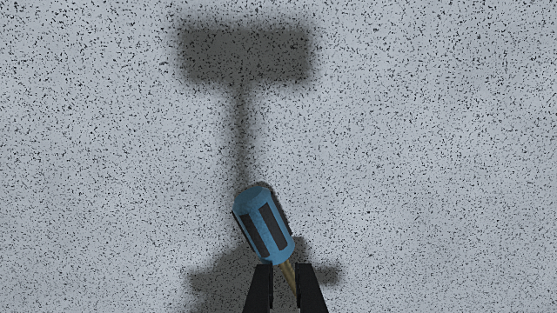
**Distance of the screwdriver seen at x=265, y=229 relative to the surface at x=441, y=65?**
approximately 12.6 centimeters

**Need depth of the surface at x=441, y=65 from the camera.**
approximately 13.0 centimeters

**Could you tell me how far apart the surface at x=40, y=85 and the surface at x=100, y=199 really are?**
approximately 6.8 centimeters

